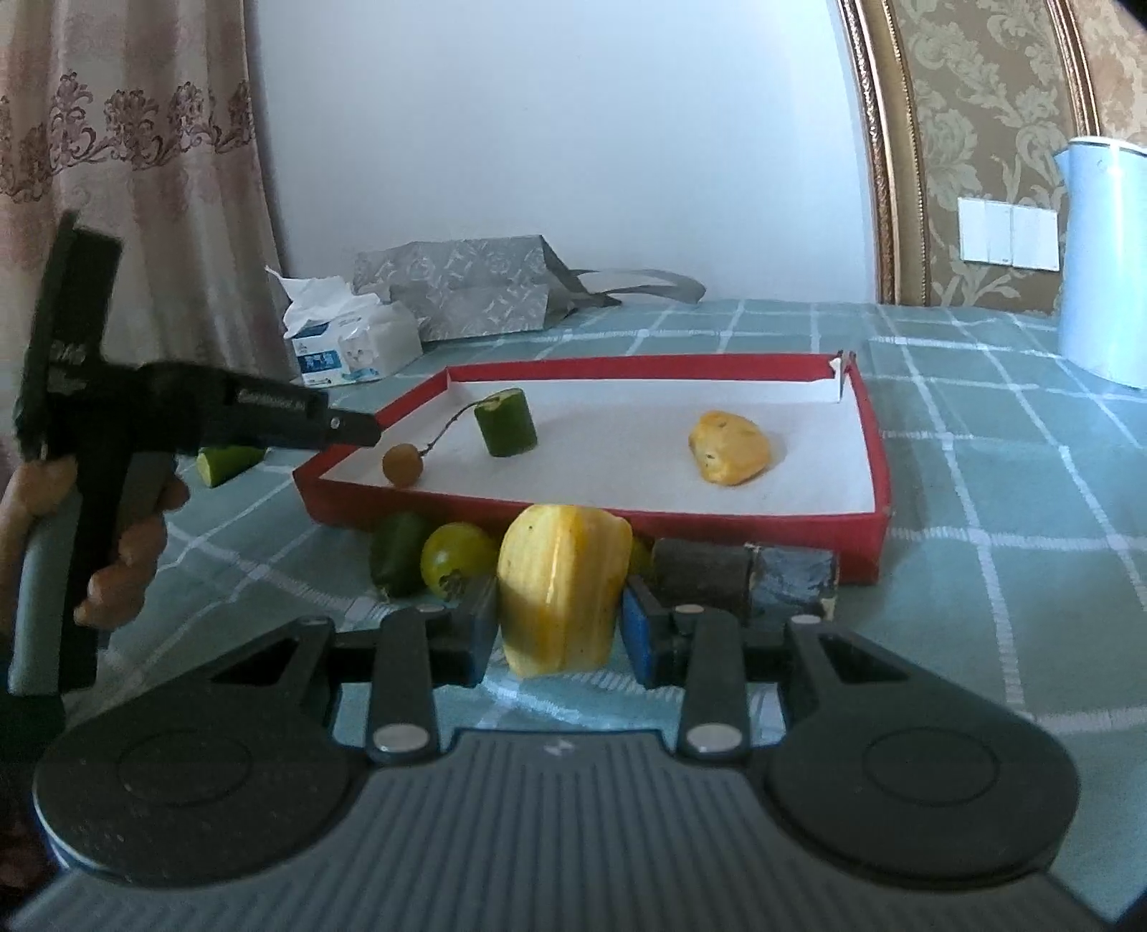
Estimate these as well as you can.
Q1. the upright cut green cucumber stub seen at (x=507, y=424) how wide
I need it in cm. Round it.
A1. 3

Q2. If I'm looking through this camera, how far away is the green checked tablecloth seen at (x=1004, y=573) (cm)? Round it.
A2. 17

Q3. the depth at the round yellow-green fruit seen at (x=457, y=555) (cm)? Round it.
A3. 22

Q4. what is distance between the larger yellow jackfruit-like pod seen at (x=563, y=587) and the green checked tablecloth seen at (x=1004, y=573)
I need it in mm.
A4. 200

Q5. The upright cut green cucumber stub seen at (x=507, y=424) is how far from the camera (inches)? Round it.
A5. 13

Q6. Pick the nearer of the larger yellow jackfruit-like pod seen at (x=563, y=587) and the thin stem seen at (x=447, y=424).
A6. larger yellow jackfruit-like pod

